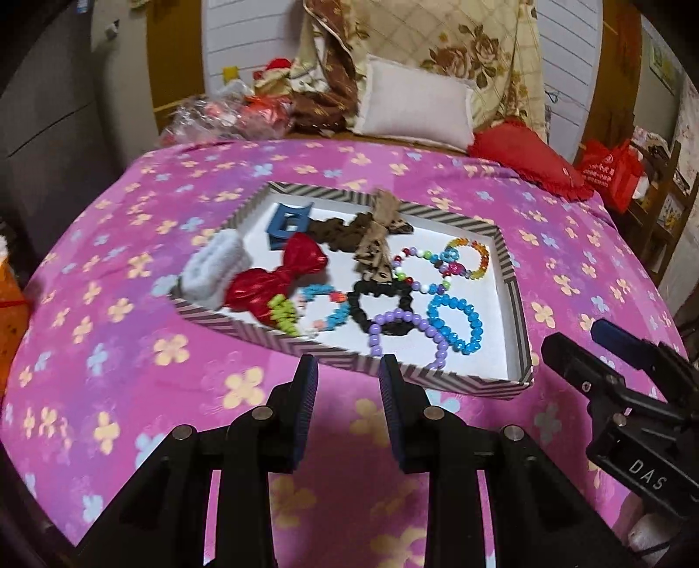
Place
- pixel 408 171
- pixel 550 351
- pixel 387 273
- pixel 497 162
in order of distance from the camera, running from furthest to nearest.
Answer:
1. pixel 497 162
2. pixel 408 171
3. pixel 387 273
4. pixel 550 351

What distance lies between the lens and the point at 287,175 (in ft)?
1.504

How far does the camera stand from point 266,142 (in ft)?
1.986

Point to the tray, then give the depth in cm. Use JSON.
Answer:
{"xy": [517, 314], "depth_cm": 22.8}

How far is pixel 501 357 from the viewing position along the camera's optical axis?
226 millimetres

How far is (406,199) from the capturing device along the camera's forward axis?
40.8 centimetres

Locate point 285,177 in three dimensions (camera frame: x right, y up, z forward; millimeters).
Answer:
(-119, 215, 452)

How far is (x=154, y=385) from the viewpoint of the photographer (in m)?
0.189

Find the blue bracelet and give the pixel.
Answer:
(457, 321)

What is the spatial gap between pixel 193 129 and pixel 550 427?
996 mm

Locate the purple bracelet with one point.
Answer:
[410,336]

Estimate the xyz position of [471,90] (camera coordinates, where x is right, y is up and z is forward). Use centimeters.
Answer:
(46.9, 78.7, 73.8)

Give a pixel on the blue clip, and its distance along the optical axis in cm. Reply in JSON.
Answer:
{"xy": [286, 223], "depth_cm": 31.6}

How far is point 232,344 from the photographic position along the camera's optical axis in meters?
0.226

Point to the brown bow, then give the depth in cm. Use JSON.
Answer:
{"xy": [375, 236], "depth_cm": 27.8}

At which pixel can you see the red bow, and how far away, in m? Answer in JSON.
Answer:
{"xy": [279, 275], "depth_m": 0.245}

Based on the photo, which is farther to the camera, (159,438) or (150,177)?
(150,177)

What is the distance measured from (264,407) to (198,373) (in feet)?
0.546

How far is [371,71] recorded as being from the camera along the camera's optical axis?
0.729 m

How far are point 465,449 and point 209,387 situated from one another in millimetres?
207

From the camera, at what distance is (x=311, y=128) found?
74.6 cm

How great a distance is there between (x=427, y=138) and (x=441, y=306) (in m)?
0.716

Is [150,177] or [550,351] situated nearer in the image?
[550,351]
